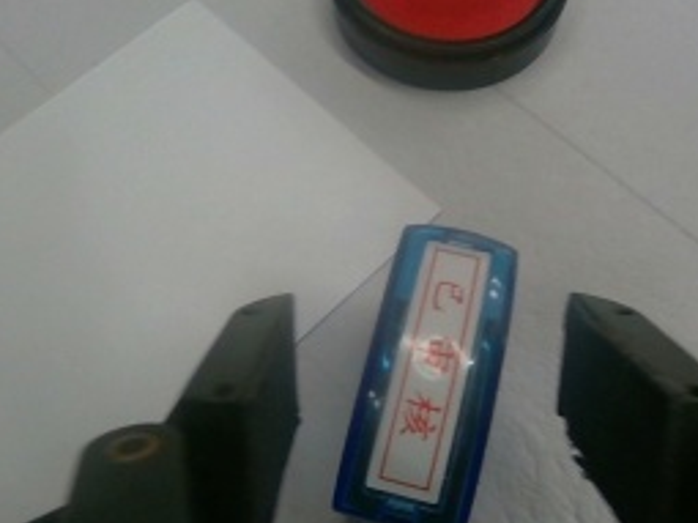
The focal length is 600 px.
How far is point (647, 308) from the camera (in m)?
0.148
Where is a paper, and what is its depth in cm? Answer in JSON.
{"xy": [12, 316], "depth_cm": 15.1}
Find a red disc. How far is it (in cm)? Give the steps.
Position in the image: (439, 9)
Edges: (370, 9), (532, 9)
Span in the image = 532 - 370 = 162 px
Real span ~ 4.4 cm
Distance from the camera = focal length * real span / span in the image = 600 * 4.4 / 162 = 16.3 cm
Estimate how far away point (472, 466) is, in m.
0.083
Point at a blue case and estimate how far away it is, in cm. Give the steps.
Position in the image: (422, 406)
Edges: (367, 365), (495, 395)
Span in the image = sqrt((495 - 367)**2 + (395 - 365)**2) = 131 px
Real span ~ 1.9 cm
Distance from the camera = focal length * real span / span in the image = 600 * 1.9 / 131 = 8.7 cm
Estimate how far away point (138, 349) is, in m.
0.148
